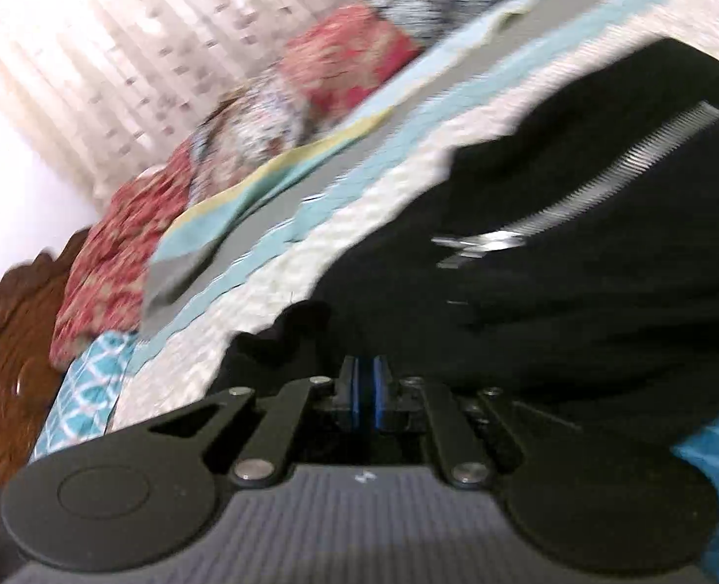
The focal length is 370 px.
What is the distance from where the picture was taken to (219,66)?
1.065m

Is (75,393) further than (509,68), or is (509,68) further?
(75,393)

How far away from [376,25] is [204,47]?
2.751 feet

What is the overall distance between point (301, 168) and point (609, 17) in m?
0.546

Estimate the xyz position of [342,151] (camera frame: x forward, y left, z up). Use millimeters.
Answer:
(564, 28, 227)

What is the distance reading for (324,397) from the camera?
0.316 ft

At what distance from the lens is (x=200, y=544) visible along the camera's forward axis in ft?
0.130

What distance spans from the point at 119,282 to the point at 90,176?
76.6cm

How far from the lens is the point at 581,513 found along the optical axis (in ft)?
0.139

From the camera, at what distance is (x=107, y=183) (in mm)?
1285

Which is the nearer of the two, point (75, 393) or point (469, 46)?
point (469, 46)

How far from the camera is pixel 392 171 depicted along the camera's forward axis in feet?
1.317

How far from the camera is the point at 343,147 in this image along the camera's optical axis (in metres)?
0.569

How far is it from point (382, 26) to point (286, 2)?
2.306ft

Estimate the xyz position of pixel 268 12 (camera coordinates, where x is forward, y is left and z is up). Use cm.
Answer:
(95.8, 31.7, 94.9)

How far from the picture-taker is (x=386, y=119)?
1.713 feet

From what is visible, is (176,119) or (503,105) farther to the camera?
(176,119)

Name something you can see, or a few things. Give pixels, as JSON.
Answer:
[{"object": "pants", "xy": [591, 282]}, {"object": "carved wooden headboard", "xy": [7, 355]}]
